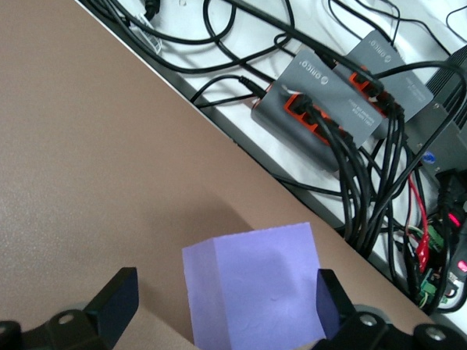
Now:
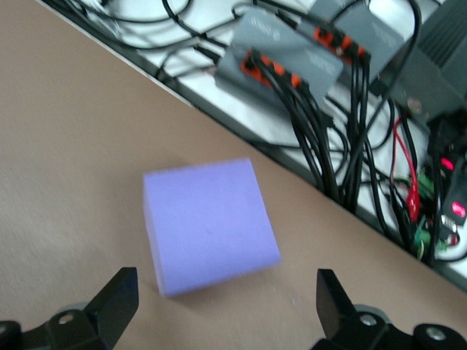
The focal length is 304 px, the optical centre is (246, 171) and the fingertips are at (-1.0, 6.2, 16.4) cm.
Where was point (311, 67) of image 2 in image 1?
[353, 117]
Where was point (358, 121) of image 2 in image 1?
[387, 175]
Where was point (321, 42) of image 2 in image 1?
[356, 87]
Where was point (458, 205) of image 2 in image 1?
[463, 262]
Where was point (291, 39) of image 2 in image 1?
[338, 86]
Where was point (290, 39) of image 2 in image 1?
[336, 86]
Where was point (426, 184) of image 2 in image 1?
[434, 236]
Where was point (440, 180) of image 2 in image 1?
[450, 236]
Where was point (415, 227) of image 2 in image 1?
[421, 278]
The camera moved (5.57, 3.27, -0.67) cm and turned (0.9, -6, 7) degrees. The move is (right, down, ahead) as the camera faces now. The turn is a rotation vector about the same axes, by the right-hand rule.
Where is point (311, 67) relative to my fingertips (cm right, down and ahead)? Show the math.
Same point in image 1: (353, 117)
Lens distortion: small
Without the rotation = (353, 117) rotated by (-0.9, 6, -7) degrees = (382, 105)
Shift in x = 382 - 311 = 71 px
Pixels from centre = 382 - 246 = 136 px
Depth = (focal length * move right - pixels from centre * move ahead) / shift = (304 * 5.57 - 136 * (-0.67)) / 71 = (1693.28 - (-91.12)) / 71 = 1784.4 / 71 = 25.1 cm
Right of the camera = (x - centre x) * depth / focal length = (311 - 246) * 25.1 / 304 = 5.4 cm
Down from the camera = (y - centre y) * depth / focal length = (67 - 171) * 25.1 / 304 = -8.6 cm
From the fingertips = (right, down, depth) - fingertips = (5.4, -8.6, 25.1) - (-1.0, 6.2, 16.4) = (6.4, -14.8, 8.7) cm
Would closing now pinch that exact spot? no
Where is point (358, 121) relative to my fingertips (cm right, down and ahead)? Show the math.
Same point in image 1: (387, 175)
Lens distortion: small
Without the rotation = (387, 175) rotated by (-0.9, 6, -7) degrees = (427, 160)
Shift in x = 427 - 358 = 69 px
Pixels from centre = 427 - 246 = 181 px
Depth = (focal length * move right - pixels from centre * move ahead) / shift = (304 * 5.57 - 181 * (-0.67)) / 69 = (1693.28 - (-121.27)) / 69 = 1814.55 / 69 = 26.3 cm
Right of the camera = (x - centre x) * depth / focal length = (358 - 246) * 26.3 / 304 = 9.7 cm
Down from the camera = (y - centre y) * depth / focal length = (121 - 171) * 26.3 / 304 = -4.3 cm
From the fingertips = (right, down, depth) - fingertips = (9.7, -4.3, 26.3) - (-1.0, 6.2, 16.4) = (10.7, -10.5, 9.9) cm
Would closing now pinch that exact spot? no
